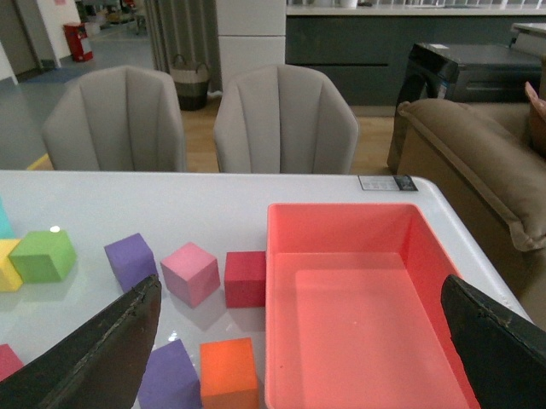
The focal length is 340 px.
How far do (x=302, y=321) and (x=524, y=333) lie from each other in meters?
0.45

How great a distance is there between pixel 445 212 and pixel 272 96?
25.37 inches

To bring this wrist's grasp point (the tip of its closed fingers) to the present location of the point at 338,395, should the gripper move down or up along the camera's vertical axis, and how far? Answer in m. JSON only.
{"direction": "down", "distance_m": 0.208}

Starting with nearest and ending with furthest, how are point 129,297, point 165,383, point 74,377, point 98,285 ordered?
1. point 74,377
2. point 129,297
3. point 165,383
4. point 98,285

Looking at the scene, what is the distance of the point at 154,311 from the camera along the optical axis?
0.10 m

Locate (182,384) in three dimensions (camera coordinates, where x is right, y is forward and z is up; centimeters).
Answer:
(-9.6, 35.9, -18.8)

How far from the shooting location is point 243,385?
346 mm

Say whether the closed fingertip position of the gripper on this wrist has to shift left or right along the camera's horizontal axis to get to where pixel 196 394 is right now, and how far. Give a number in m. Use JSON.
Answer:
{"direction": "left", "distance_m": 0.092}

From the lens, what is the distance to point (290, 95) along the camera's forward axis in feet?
3.66

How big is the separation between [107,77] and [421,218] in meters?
1.02

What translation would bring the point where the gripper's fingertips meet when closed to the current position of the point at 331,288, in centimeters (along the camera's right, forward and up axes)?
(8.7, 45.6, -10.9)

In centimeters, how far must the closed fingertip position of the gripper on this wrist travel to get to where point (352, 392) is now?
38.8

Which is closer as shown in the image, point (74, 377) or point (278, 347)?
point (74, 377)

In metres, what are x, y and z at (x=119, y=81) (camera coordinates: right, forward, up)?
(-0.487, 1.070, 0.404)

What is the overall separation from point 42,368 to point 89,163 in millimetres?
1259

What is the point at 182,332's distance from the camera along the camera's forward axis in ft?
1.60

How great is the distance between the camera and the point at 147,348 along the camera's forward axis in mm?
90

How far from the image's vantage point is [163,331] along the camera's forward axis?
1.603ft

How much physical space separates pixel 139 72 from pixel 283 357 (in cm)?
96.8

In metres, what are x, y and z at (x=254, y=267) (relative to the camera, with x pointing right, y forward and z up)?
(-0.028, 0.505, -0.088)

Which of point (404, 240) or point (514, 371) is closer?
point (514, 371)

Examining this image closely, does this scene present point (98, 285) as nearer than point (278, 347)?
No

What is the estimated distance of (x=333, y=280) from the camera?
1.873ft

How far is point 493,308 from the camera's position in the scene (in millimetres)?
82

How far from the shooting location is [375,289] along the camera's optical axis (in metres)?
0.56

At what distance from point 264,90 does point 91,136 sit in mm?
602

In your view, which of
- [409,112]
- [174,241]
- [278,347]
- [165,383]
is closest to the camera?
[165,383]
